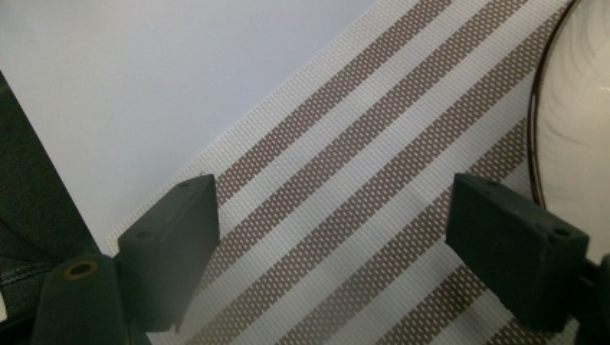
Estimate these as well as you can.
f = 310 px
Operator: Would you say the surface at (512, 138) sits under 0.27 m away from the camera?
Robot: yes
Operator: Please report the distance between the lens and the surface at (540, 193). [meters]
Robot: 0.073 m
Operator: Along the viewing direction, how far away is the surface at (16, 237) (meters)?
Robot: 0.247 m
Operator: Guess how far the surface at (269, 214) is from the lens. [meters]
Robot: 0.131 m
